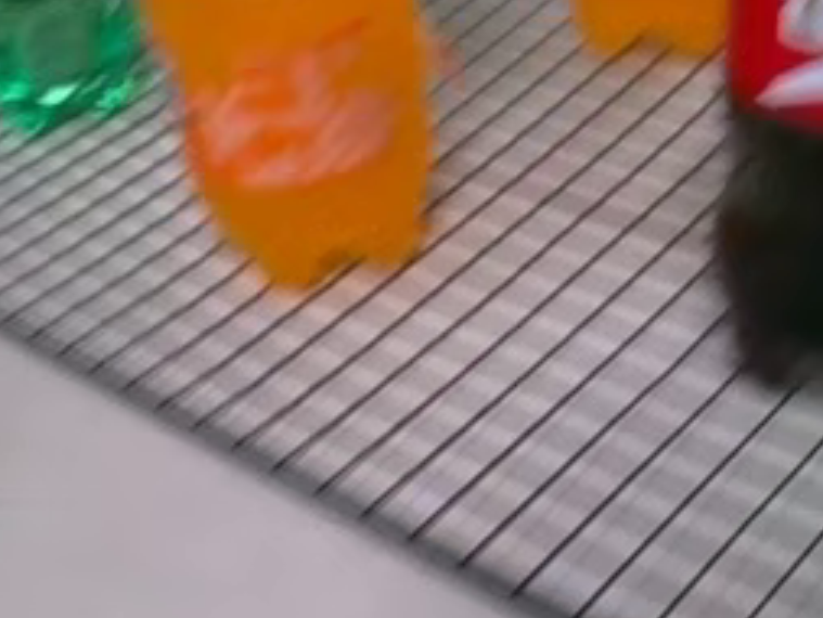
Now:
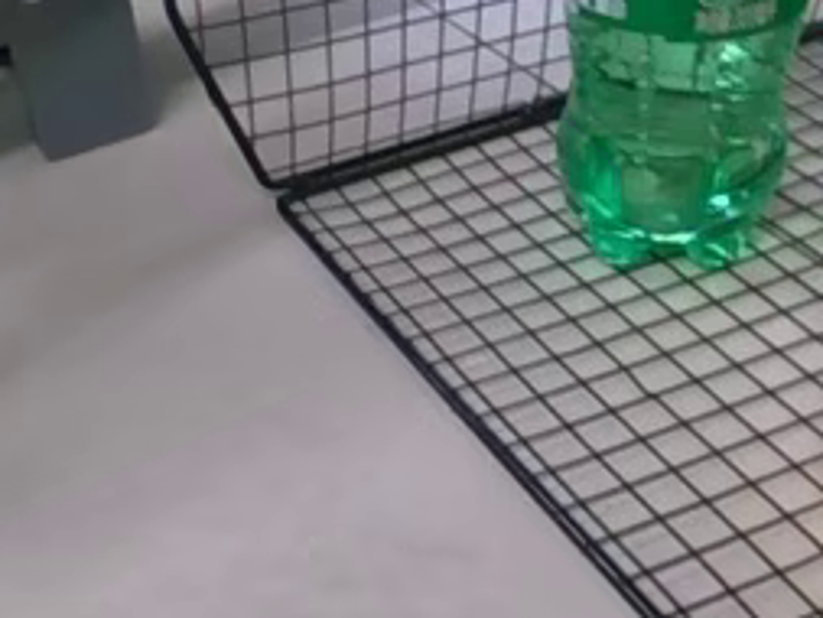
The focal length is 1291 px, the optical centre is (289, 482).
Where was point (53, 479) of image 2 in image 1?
out of view
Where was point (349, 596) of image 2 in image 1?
out of view
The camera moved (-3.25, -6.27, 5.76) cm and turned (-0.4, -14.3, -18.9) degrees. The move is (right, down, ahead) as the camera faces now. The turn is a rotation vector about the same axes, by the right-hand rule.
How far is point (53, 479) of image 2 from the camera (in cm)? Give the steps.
Match in image 1: out of view, so can't triangulate
Estimated depth ≈ 33.0 cm
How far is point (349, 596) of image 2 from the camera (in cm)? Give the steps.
Match in image 1: out of view, so can't triangulate
Estimated depth ≈ 28.9 cm
